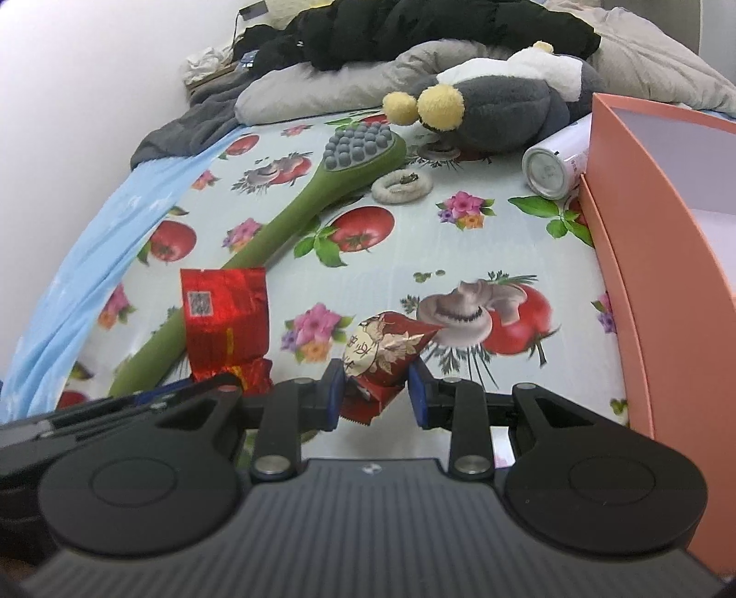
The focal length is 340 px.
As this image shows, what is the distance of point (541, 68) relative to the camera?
0.34 metres

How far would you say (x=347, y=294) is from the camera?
293 mm

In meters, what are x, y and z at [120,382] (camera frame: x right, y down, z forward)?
(-0.234, 0.090, 0.241)

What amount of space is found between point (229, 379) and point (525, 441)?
0.16 meters

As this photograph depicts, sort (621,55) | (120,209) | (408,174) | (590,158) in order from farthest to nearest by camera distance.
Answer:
(120,209) → (621,55) → (408,174) → (590,158)

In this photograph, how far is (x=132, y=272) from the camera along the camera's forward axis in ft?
1.07

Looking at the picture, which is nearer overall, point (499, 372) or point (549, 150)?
point (499, 372)

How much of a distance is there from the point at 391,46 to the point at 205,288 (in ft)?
1.98

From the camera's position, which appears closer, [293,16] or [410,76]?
[410,76]

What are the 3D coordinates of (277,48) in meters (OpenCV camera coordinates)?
(-0.248, -0.599, 0.694)

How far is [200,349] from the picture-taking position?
0.17 m

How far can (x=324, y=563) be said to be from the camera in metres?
0.04

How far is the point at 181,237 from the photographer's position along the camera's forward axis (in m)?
0.40

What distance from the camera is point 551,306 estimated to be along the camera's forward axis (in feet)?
0.79

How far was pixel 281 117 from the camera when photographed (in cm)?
59.8

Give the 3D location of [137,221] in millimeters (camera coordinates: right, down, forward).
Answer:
(-416, -110, 489)

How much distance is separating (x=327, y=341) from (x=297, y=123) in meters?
0.48

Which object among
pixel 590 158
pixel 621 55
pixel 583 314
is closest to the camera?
pixel 583 314

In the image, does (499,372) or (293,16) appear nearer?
(499,372)

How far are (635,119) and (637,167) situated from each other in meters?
0.11

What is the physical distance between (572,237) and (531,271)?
0.214 feet

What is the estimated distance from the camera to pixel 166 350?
26.6 cm

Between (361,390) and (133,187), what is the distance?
79.8 centimetres
